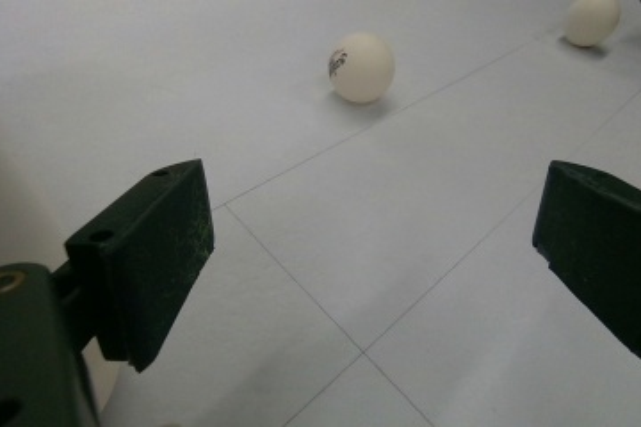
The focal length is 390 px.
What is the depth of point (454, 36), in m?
0.319
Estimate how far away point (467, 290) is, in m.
0.159
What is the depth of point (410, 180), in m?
0.198
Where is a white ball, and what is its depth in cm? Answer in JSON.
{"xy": [360, 64], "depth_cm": 21.6}
